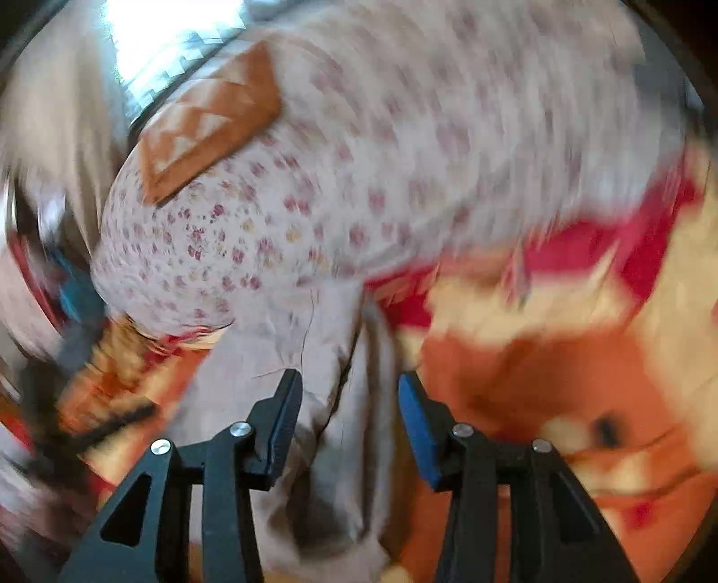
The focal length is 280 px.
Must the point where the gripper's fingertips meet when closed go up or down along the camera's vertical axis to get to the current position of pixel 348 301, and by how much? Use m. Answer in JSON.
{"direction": "up", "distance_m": 0.040}

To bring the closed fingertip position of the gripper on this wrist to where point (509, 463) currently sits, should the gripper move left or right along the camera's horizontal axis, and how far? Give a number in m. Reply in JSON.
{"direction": "right", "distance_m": 0.047}

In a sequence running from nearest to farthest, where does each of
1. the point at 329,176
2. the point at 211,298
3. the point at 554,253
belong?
the point at 554,253
the point at 329,176
the point at 211,298

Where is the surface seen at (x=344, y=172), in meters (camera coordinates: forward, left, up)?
(0.389, 0.004, 0.204)

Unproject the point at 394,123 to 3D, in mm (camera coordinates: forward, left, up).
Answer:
(357, -74, 284)

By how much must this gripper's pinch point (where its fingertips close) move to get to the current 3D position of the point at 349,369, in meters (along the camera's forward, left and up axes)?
(0.058, -0.001, -0.008)

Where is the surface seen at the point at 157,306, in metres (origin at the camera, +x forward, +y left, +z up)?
(0.575, 0.478, -0.002)

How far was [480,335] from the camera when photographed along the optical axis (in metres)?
0.225

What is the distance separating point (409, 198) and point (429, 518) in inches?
14.23

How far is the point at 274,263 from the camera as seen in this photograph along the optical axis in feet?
1.441

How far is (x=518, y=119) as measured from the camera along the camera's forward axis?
27.5 cm

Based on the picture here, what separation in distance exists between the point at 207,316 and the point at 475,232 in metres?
0.513

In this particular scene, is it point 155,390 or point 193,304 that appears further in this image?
point 193,304

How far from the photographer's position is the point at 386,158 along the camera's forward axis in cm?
36.5

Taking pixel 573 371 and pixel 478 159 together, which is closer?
pixel 573 371

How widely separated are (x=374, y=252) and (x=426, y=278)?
88 millimetres

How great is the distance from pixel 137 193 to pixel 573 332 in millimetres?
858

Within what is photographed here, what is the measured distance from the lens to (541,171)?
0.918 ft

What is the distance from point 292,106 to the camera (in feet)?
1.202

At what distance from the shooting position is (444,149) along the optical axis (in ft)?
1.085

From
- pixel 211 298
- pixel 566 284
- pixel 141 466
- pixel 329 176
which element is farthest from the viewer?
pixel 211 298

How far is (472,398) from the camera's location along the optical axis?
0.175 m

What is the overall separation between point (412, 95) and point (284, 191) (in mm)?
268

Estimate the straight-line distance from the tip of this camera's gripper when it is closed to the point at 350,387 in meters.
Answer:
0.050

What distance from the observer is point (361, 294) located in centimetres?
23.6

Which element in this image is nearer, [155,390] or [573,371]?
[573,371]

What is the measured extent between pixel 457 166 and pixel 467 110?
112 millimetres
